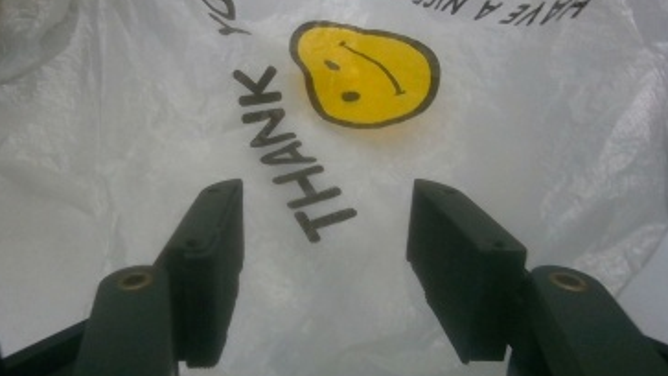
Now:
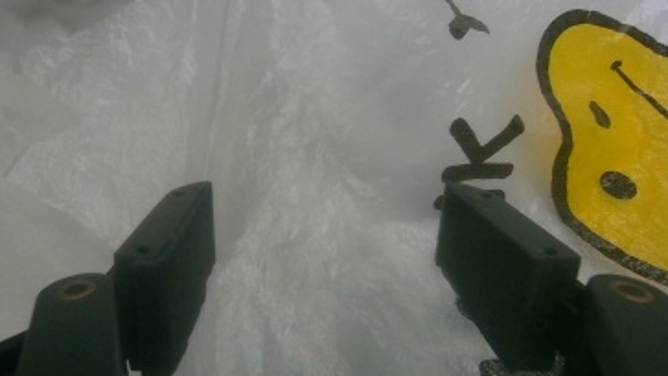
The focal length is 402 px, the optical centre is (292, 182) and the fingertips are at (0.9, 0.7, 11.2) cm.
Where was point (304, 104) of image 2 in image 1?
[154, 83]
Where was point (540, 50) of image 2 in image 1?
[290, 42]
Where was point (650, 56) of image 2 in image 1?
[360, 36]
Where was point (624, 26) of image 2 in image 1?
[342, 25]
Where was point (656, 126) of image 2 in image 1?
[370, 68]
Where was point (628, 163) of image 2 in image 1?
[355, 86]
